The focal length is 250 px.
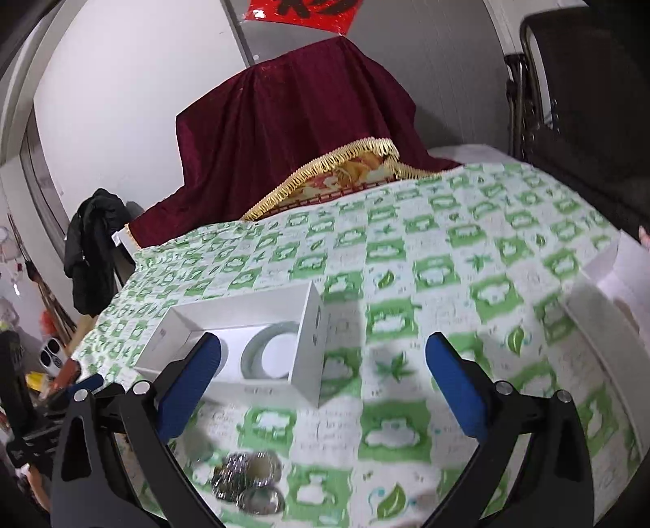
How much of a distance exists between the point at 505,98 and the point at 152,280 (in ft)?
3.592

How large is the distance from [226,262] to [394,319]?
30.0 cm

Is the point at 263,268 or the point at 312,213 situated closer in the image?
the point at 263,268

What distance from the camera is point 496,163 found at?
359 millimetres

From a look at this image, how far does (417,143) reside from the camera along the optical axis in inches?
15.23

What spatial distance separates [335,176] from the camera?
45.6 centimetres

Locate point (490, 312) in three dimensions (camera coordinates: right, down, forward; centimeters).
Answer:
(13.2, 3.7, 16.3)

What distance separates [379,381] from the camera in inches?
6.27

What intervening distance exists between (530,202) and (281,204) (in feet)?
1.489

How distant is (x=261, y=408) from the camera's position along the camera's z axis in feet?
0.549

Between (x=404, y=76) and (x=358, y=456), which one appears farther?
(x=404, y=76)

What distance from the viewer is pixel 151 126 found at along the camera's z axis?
677 millimetres

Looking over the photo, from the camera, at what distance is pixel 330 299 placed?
24.4cm

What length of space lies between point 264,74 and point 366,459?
53.0 cm

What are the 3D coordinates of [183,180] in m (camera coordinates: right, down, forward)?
(-0.532, -0.323, 0.801)

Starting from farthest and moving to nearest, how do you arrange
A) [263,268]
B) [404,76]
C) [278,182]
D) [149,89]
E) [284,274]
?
[149,89]
[404,76]
[278,182]
[263,268]
[284,274]

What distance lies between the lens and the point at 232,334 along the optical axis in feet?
0.822

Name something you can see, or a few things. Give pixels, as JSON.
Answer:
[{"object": "white box lid", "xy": [609, 280]}, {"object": "bangle", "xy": [264, 355]}, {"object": "silver rings", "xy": [245, 479]}]
